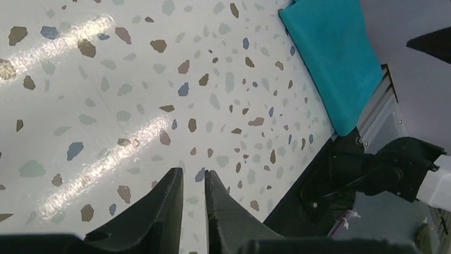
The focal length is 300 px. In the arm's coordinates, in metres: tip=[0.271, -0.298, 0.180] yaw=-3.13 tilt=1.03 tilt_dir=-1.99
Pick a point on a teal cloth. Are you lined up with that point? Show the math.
Teal cloth: at (323, 21)
Spot straight below the gripper: (97, 155)
Error right in the image ≈ 0.343 m
Error up in the image ≈ 0.205 m
Image right, in the arm's axes = (cos(yaw), sin(yaw)) = (cos(-3.13), sin(-3.13)) = (-1.000, -0.012)
Image up, in the arm's axes = (-sin(yaw), cos(yaw)) = (0.012, -1.000)
Move = error right * image right + error up * image up = 0.343 * (-1.000, -0.012) + 0.205 * (0.012, -1.000) = (-0.341, -0.209) m
Goal = tip + move = (0.271, -0.298) + (-0.341, -0.209) = (-0.070, -0.507) m
Length of the move = sqrt((-0.341)^2 + (-0.209)^2) = 0.400 m
Lined up (within 0.02 m)? 0.400 >= 0.02, so no
